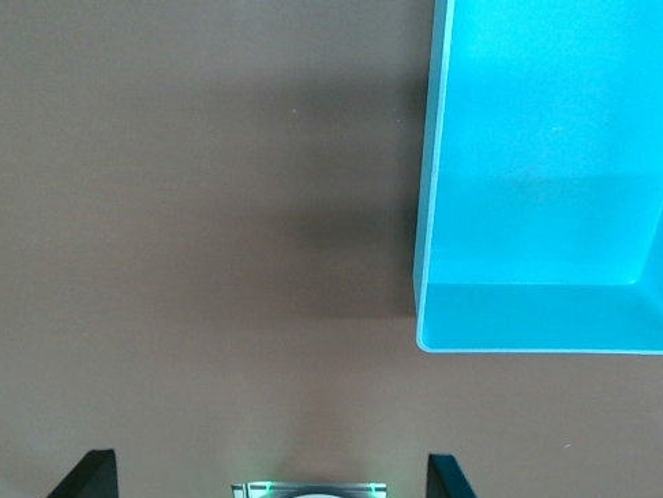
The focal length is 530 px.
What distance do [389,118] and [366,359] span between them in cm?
25.6

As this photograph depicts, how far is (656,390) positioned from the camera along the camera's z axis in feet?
1.909

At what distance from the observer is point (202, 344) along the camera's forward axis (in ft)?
1.832

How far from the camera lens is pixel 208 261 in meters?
0.516

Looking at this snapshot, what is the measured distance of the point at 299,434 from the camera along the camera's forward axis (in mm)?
614

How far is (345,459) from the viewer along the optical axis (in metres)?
0.632

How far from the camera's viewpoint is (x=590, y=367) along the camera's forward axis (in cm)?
56.9

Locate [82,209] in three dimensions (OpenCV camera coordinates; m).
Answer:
(-0.236, -0.037, 0.492)

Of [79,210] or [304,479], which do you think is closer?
[79,210]

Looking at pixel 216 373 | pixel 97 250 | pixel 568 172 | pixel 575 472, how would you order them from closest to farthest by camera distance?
pixel 568 172
pixel 97 250
pixel 216 373
pixel 575 472

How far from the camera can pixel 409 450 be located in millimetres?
625

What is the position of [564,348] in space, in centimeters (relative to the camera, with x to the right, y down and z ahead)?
(19.1, 8.2, 43.6)

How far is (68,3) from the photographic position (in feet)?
1.368

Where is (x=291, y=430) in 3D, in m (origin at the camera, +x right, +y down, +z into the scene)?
(-0.047, 0.214, 0.612)

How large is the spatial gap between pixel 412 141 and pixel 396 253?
108 millimetres

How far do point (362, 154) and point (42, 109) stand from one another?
280mm

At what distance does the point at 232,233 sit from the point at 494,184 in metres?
0.245

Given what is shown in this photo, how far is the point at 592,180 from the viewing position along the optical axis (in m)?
0.479

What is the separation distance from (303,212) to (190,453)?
0.350 meters

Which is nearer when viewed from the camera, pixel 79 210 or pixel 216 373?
pixel 79 210

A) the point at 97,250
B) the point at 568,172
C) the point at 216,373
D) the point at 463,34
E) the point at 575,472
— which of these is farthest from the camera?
the point at 575,472

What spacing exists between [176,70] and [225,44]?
4.7 cm

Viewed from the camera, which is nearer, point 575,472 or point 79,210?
point 79,210
